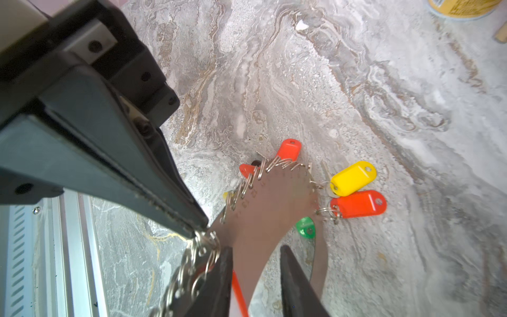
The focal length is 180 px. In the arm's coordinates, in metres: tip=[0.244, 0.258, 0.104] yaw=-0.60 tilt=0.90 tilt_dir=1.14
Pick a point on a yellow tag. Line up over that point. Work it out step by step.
Yellow tag: at (358, 175)
Going straight down, the gripper lands at: (261, 252)
Offset right in the image ≈ 0.088 m
Offset up in the image ≈ 0.060 m
Image right, in the arm's axes = (cos(yaw), sin(yaw)) = (cos(-0.60), sin(-0.60)) = (0.825, -0.565)
Image up, in the arm's axes = (-sin(yaw), cos(yaw)) = (0.565, 0.825)
Move = offset right × image right + offset up × image up = 0.088 × (0.825, -0.565) + 0.060 × (0.565, 0.825) = (0.106, 0.000) m
Goal = tip + move = (0.244, 0.258) + (0.106, 0.000) = (0.350, 0.258) m
Length of the move = √(0.106² + 0.000²) = 0.106 m
Lined up to begin with (within 0.02 m)? 0.106 ≥ 0.02, so no
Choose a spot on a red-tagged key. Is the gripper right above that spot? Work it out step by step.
Red-tagged key: at (363, 204)
Going straight down, the gripper lands at: (261, 252)
Offset right in the image ≈ 0.088 m
Offset up in the image ≈ 0.035 m
Image right, in the arm's axes = (cos(yaw), sin(yaw)) = (cos(-0.60), sin(-0.60)) = (0.825, -0.565)
Image up, in the arm's axes = (-sin(yaw), cos(yaw)) = (0.565, 0.825)
Move = offset right × image right + offset up × image up = 0.088 × (0.825, -0.565) + 0.035 × (0.565, 0.825) = (0.092, -0.021) m
Goal = tip + move = (0.244, 0.258) + (0.092, -0.021) = (0.336, 0.237) m
Length of the move = √(0.092² + (-0.021)²) = 0.094 m
Lined up (within 0.02 m)? 0.094 ≥ 0.02, so no
